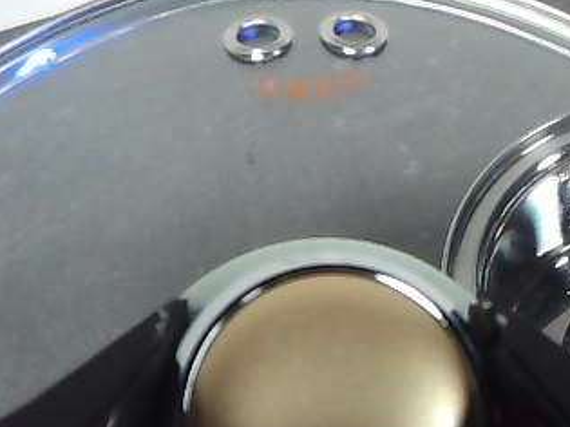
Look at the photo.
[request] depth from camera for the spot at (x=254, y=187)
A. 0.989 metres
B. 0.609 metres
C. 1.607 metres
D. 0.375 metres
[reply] B
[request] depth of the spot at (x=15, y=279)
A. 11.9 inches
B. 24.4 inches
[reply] B
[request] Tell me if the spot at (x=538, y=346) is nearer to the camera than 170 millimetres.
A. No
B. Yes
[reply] B
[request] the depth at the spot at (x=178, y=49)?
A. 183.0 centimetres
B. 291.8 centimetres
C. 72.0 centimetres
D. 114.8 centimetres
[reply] C
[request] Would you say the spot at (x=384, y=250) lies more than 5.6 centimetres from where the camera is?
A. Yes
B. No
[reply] A
